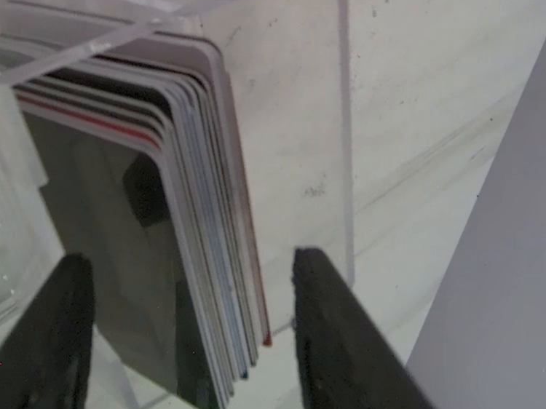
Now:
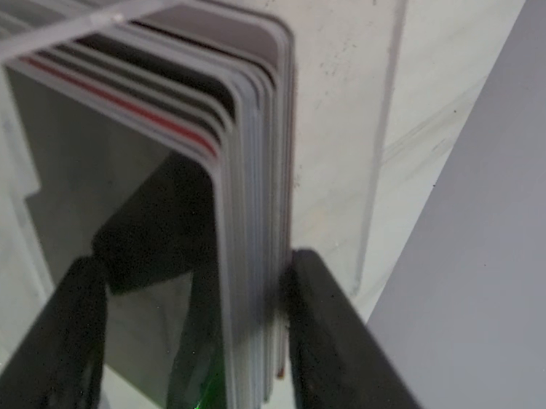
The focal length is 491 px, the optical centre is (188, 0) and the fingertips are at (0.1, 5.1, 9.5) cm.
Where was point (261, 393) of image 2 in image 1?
[246, 357]
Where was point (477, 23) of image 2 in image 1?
[504, 30]
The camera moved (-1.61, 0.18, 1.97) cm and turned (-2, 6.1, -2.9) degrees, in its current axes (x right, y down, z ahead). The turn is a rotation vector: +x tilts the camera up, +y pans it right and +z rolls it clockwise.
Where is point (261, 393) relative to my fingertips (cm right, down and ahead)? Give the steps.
In image 1: (246, 357)
Lens distortion: small
Corrected for the turn = (246, 357) rotated by (2, -6.1, 2.9) degrees = (176, 331)
Disparity in x = 176 - 261 = -85 px
Pixels from centre = 176 - 188 = -12 px
Depth = (focal length * move right - pixels from centre * move ahead) / disparity = (491 * (-1.61) - (-12) * 1.97) / (-85) = (-790.51 - (-23.64)) / (-85) = -766.87 / (-85) = 9.0 cm
Right of the camera ~ 1.3 cm
Down from the camera ~ 6.7 cm
From the fingertips = (right, down, depth) - fingertips = (1.3, 6.7, 9.0) - (0.1, 5.1, 9.5) = (1.2, 1.6, -0.5) cm
Between the fingers? maybe
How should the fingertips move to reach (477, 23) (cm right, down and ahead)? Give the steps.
In image 1: (504, 30)
Lens distortion: small
Corrected for the turn = (504, 30) rotated by (2, -6.1, 2.9) degrees = (433, 25)
Disparity in x = 433 - 477 = -44 px
Pixels from centre = 433 - 188 = 245 px
Depth = (focal length * move right - pixels from centre * move ahead) / disparity = (491 * (-1.61) - 245 * 1.97) / (-44) = (-790.51 - 482.65) / (-44) = -1273.16 / (-44) = 28.9 cm
Right of the camera = (x - centre x) * depth / focal length = (477 - 188) * 28.9 / 491 = 17.0 cm
Down from the camera = (y - centre y) * depth / focal length = (23 - 0) * 28.9 / 491 = 1.4 cm
From the fingertips = (right, down, depth) - fingertips = (17.0, 1.4, 28.9) - (0.1, 5.1, 9.5) = (16.9, -3.7, 19.4) cm
Between the fingers? no
